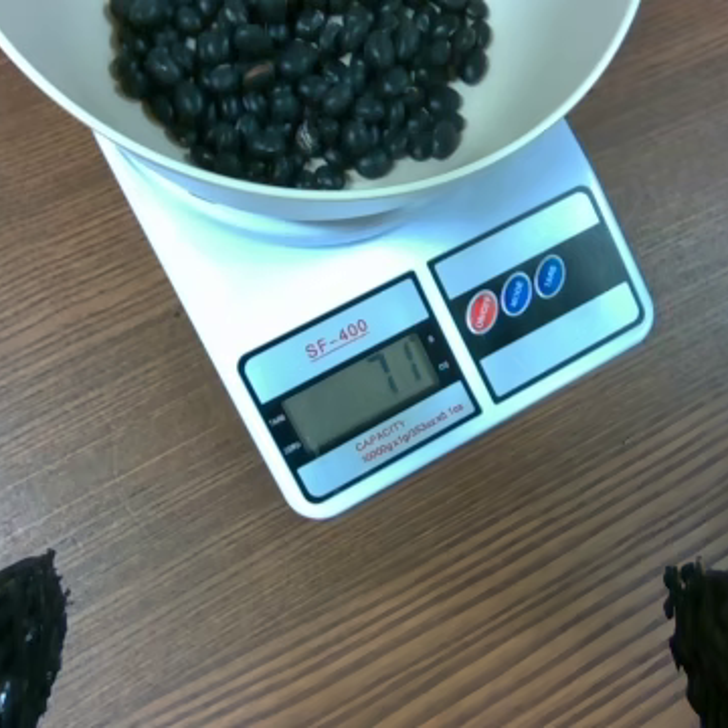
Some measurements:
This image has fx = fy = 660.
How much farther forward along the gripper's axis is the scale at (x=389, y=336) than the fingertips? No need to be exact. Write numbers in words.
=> Fourteen centimetres.
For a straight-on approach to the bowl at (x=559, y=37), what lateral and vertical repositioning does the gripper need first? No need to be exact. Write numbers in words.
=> Right five centimetres, up seven centimetres.
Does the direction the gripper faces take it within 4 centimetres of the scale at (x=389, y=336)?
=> Yes.
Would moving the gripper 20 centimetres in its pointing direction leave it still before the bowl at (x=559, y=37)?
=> No.
